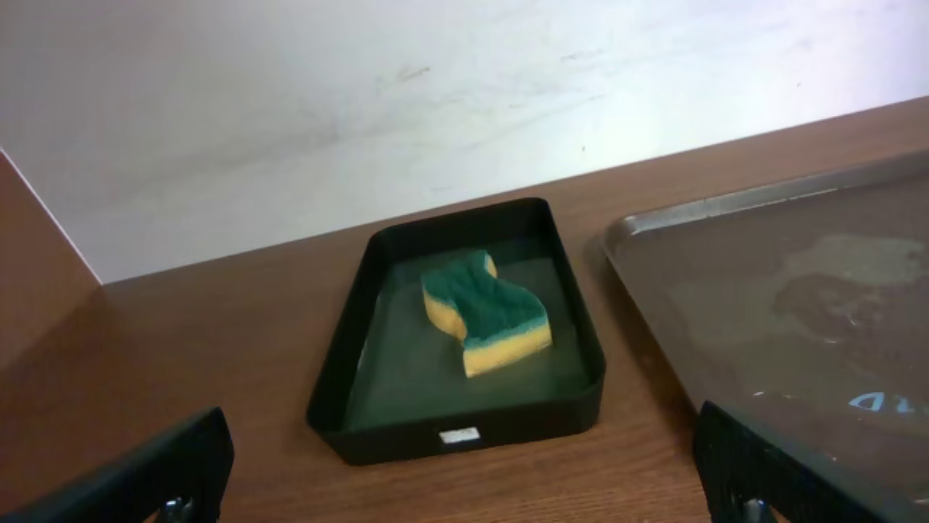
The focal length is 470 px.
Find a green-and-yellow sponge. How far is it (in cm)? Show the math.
Pixel: (482, 310)
Endpoints: (441, 329), (529, 292)
Size in the image = √((529 − 441)² + (329 − 292)²) = 95 px
Real size ≈ 7.9 cm
Depth = focal length × real size / size in the image = 470 × 7.9 / 95 = 39.1 cm
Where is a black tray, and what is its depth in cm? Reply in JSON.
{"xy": [398, 407], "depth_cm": 33.1}
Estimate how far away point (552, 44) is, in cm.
53.5
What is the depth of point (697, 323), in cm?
33.8
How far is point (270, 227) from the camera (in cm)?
63.9
